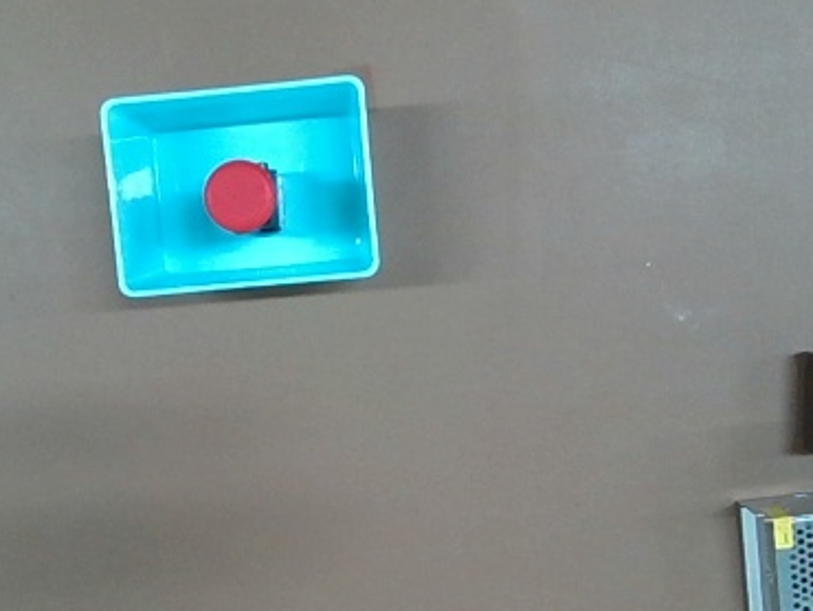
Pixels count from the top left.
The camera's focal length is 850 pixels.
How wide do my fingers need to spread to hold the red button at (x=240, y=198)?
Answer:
About 4 centimeters, judging by the image.
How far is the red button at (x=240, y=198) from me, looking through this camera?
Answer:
I'd say 46 centimeters.
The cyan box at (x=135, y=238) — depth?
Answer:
About 50 centimeters from the camera.
